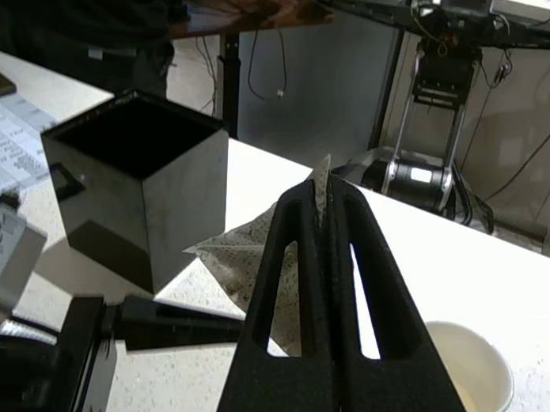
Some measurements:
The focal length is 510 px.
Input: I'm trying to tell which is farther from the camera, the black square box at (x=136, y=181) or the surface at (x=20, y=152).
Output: surface at (x=20, y=152)
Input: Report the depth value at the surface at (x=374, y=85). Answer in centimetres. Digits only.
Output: 151.7
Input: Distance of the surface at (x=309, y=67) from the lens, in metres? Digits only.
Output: 1.585
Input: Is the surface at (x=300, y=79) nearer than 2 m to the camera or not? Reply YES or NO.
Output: YES
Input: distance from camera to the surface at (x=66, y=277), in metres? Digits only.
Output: 0.559
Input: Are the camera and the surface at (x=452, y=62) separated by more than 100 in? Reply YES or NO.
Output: NO
